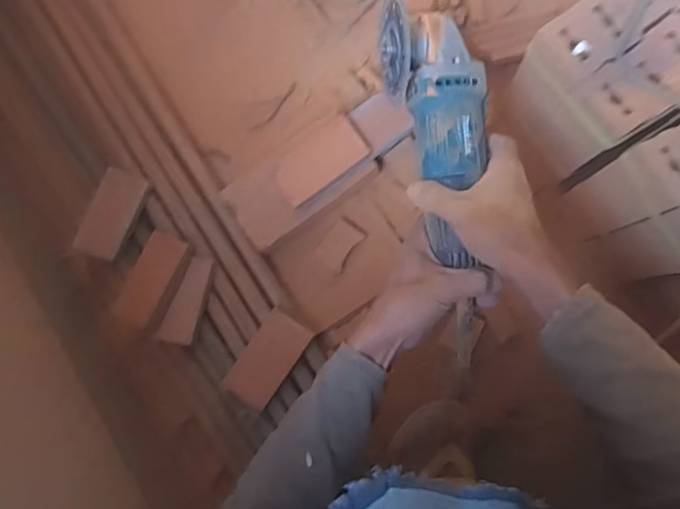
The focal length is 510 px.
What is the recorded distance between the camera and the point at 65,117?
74.0 cm

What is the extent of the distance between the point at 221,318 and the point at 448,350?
30.5 centimetres

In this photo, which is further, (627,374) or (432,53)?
(432,53)

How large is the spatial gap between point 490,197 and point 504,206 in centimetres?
1.3

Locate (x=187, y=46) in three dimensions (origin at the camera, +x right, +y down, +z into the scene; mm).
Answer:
(-223, -305, 763)

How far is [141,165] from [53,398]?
1.031 feet

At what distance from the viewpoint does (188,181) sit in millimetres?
718

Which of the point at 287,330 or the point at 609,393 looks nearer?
the point at 609,393

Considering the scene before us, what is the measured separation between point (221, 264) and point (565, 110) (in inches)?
18.00

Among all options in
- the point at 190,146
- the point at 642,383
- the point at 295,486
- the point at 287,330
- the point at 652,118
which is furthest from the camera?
the point at 190,146

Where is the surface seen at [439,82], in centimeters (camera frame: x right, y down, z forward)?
(8.6, -14.8, 43.6)

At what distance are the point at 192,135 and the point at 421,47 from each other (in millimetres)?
406

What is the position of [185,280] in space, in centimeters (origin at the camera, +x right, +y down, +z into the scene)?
(-19.8, 3.4, 67.3)

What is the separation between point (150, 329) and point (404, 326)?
0.379m

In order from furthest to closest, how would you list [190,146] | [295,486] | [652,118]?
[190,146] → [652,118] → [295,486]

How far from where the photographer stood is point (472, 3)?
68.8 centimetres

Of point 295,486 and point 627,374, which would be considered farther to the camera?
point 295,486

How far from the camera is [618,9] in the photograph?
46.1 cm

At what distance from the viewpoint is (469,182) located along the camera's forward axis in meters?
0.438

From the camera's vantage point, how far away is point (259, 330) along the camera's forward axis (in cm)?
66.4

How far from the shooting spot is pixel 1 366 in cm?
59.1

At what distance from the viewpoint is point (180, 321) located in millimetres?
663

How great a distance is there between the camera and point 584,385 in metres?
0.373
